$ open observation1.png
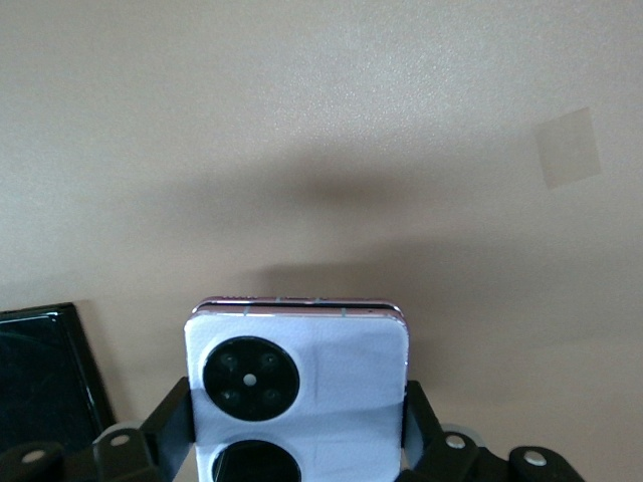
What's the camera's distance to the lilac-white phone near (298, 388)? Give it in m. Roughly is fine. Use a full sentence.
The lilac-white phone near (298, 388) is at a depth of 0.13 m.

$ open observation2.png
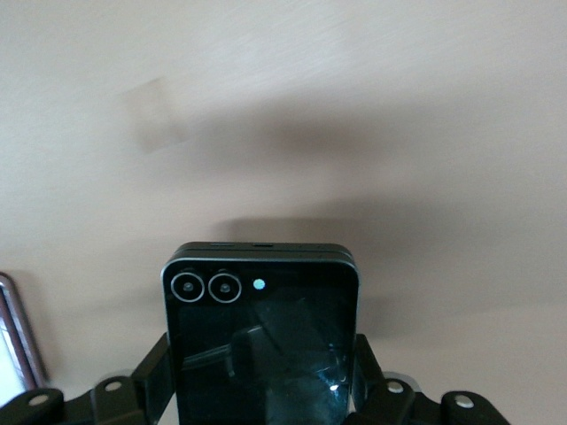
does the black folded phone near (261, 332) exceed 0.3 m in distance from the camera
no

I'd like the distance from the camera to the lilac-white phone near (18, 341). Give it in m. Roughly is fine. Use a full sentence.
From where the picture was taken, the lilac-white phone near (18, 341) is about 0.20 m away.

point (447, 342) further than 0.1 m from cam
yes

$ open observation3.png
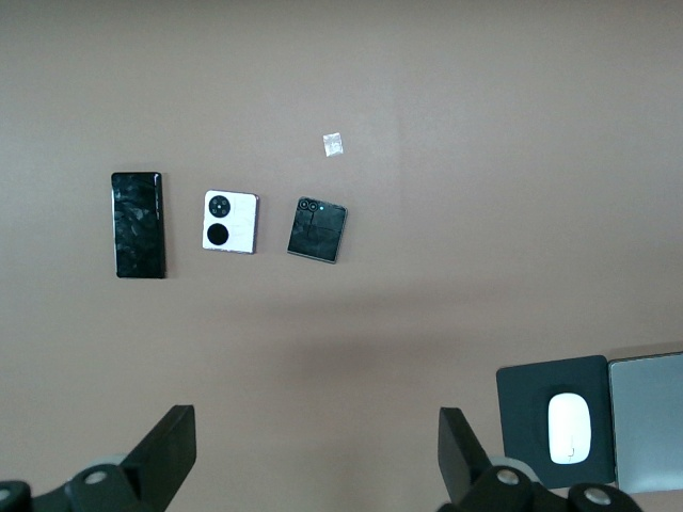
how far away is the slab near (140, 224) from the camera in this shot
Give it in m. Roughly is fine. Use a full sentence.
The camera is separated from the slab near (140, 224) by 0.61 m.

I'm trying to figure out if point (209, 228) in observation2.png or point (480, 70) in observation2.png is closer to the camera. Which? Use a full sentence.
Point (209, 228) in observation2.png and point (480, 70) in observation2.png differ in depth, and the closer of them is point (480, 70) in observation2.png.

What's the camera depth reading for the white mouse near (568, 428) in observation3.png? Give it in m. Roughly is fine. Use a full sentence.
The z-distance from the camera to the white mouse near (568, 428) in observation3.png is 0.61 m.

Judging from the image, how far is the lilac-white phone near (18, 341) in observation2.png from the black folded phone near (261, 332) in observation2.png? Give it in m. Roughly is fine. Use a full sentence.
The straight-line distance between the lilac-white phone near (18, 341) in observation2.png and the black folded phone near (261, 332) in observation2.png is 0.16 m.

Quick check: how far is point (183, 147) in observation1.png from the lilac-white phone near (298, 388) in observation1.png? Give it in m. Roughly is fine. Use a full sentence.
Point (183, 147) in observation1.png and the lilac-white phone near (298, 388) in observation1.png sit about 0.12 m from each other.

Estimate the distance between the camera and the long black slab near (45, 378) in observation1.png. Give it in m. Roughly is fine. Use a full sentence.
The photo places the long black slab near (45, 378) in observation1.png at a depth of 0.21 m.

